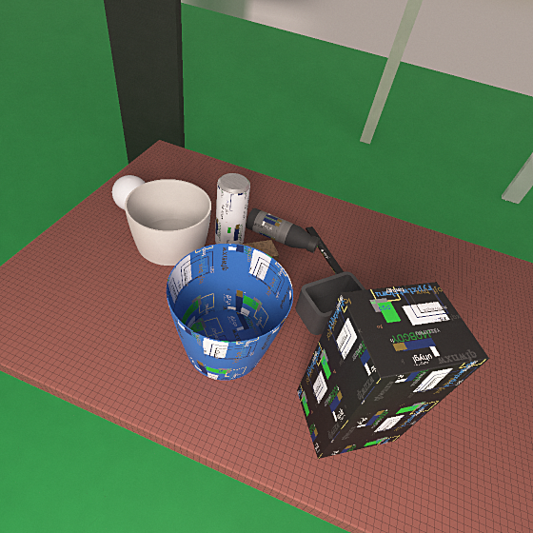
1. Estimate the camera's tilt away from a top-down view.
43 degrees
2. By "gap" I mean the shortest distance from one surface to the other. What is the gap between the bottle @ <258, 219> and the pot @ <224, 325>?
0.170 meters
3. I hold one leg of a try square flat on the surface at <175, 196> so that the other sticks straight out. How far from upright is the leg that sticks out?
85 degrees
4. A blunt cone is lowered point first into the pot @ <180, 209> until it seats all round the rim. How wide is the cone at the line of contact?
0.132 meters
